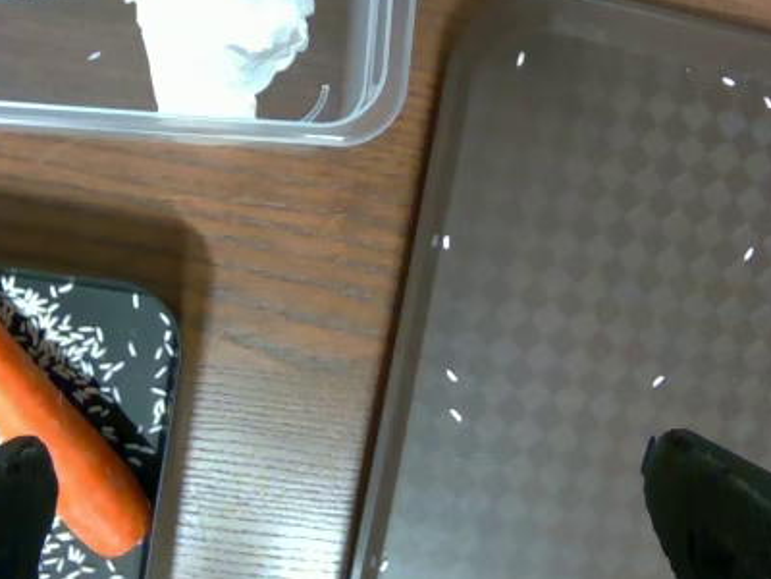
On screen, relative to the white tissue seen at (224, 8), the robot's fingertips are lower.
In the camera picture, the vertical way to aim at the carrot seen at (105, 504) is down.
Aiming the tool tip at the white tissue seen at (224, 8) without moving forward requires 5.0 cm to the left and 4.7 cm up.
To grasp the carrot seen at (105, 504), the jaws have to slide left.
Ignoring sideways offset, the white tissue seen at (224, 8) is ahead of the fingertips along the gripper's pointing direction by 19.1 cm.
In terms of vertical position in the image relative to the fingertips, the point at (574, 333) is further up.
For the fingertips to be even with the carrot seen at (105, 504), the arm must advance 10.5 cm.
